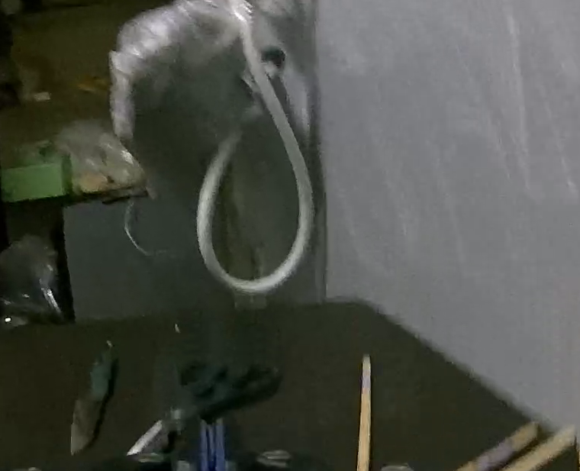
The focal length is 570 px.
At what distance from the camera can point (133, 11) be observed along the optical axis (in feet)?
6.819

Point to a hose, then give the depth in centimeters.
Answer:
[304,192], 87.2 centimeters

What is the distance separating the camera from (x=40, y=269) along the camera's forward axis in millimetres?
1865

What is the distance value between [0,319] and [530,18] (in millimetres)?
1813

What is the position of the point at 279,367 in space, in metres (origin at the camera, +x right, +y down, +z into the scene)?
(-0.008, 0.119, 0.503)

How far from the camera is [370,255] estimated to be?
712 millimetres

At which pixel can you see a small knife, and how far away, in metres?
[95,407], 0.416 metres

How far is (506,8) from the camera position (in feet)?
1.178

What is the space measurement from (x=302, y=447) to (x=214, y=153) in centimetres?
56.7

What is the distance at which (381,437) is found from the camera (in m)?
0.356

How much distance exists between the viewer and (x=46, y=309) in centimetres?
179.9

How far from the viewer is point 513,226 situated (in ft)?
1.277

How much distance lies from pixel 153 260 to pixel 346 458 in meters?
1.014

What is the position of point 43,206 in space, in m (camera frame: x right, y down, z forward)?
(-0.942, -0.126, 2.032)

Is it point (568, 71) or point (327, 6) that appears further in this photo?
point (327, 6)

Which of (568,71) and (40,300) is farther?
(40,300)

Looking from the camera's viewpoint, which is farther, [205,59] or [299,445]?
[205,59]

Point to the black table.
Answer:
(352, 346)

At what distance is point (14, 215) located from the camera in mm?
2016

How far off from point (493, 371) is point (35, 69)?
2.120 meters
